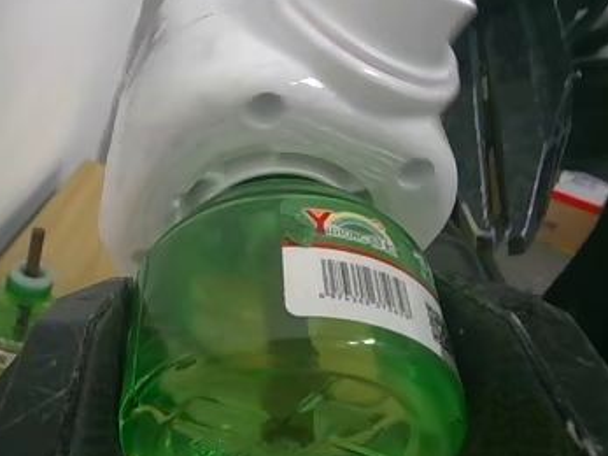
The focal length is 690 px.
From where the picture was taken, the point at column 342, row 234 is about 3.4 inches away.
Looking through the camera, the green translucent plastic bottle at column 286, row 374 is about 2.9 inches away.
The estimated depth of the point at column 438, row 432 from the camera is 3.2 inches.
